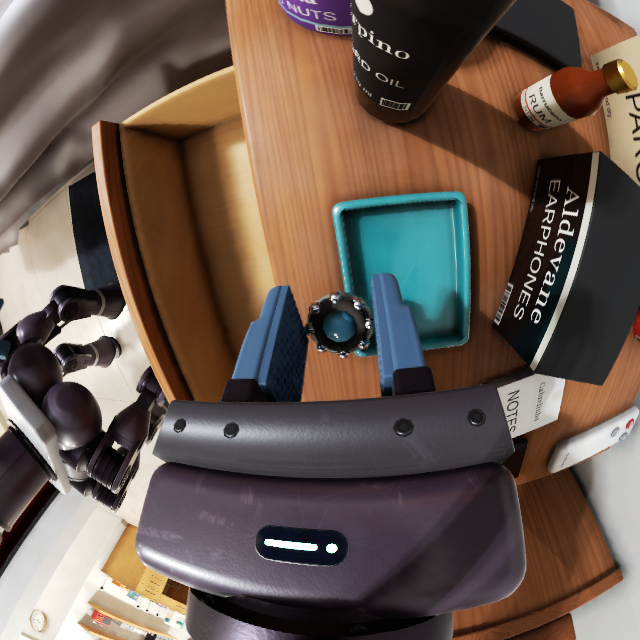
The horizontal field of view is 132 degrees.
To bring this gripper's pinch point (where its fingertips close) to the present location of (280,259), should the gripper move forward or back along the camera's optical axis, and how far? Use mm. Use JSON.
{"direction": "forward", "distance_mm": 50}

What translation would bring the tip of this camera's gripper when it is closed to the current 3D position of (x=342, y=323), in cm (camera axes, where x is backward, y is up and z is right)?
(-0.1, -0.6, 0.3)

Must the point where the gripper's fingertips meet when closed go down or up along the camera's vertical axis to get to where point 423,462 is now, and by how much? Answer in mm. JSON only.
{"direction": "down", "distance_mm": 35}

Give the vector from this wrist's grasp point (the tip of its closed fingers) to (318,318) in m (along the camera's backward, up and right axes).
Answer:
(-0.004, -0.003, -0.009)

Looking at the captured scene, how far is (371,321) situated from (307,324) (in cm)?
3.2

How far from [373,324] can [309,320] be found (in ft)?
0.105

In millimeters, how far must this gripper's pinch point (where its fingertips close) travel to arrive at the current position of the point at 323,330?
14

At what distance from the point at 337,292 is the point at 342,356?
33mm

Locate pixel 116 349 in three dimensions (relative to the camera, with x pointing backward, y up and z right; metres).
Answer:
(-0.921, -0.121, -0.832)

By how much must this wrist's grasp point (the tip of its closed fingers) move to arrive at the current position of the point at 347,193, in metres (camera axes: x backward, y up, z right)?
(-0.028, 0.074, 0.009)

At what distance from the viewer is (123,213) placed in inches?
10.36

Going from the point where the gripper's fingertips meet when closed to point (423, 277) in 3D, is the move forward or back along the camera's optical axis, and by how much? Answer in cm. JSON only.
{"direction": "forward", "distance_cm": 3.8}

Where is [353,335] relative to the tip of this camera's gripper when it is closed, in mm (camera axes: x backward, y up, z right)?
(-7, -12, 9)

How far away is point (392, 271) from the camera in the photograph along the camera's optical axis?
0.559ft

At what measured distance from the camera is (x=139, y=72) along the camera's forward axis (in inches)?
9.49

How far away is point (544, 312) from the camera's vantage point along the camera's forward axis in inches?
4.78

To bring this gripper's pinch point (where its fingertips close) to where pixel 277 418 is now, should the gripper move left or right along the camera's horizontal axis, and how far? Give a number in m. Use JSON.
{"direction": "left", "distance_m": 0.019}

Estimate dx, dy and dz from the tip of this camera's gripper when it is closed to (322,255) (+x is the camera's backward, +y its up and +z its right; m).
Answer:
(-0.046, 0.038, -0.006)

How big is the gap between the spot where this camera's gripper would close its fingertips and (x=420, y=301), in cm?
7.4

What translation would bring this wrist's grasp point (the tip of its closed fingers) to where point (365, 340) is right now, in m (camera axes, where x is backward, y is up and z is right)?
(-0.006, -0.014, 0.015)
